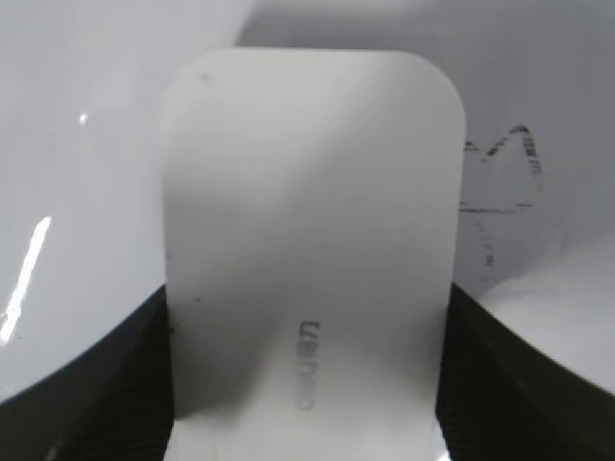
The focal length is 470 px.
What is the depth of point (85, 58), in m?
0.125
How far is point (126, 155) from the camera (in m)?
0.131
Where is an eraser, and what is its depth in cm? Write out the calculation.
Position in the image: (308, 231)
Endpoints: (165, 254), (454, 254)
Apparent size = 454 - 165 = 289 px
Real size ~ 5.9 cm
Depth = focal length * real size / apparent size = 470 * 5.9 / 289 = 9.6 cm
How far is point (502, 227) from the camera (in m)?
0.128
